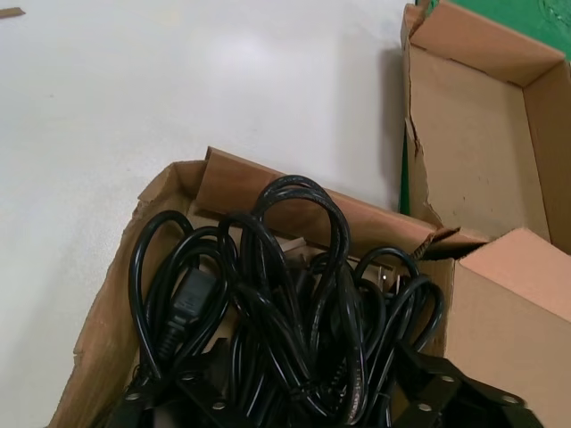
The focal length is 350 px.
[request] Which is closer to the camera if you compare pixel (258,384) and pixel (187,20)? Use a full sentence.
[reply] Between pixel (258,384) and pixel (187,20), the one closer to the camera is pixel (258,384).
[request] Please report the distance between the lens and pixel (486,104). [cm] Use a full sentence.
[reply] Pixel (486,104) sits 39.7 cm from the camera.
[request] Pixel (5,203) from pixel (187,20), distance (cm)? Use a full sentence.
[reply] The distance separating pixel (5,203) and pixel (187,20) is roughly 21.5 cm.
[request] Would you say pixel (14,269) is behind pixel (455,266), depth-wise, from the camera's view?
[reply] nope
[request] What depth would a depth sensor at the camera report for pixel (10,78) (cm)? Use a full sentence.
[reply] Measured from the camera, pixel (10,78) is 25.2 cm away.
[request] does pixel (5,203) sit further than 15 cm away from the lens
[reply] yep
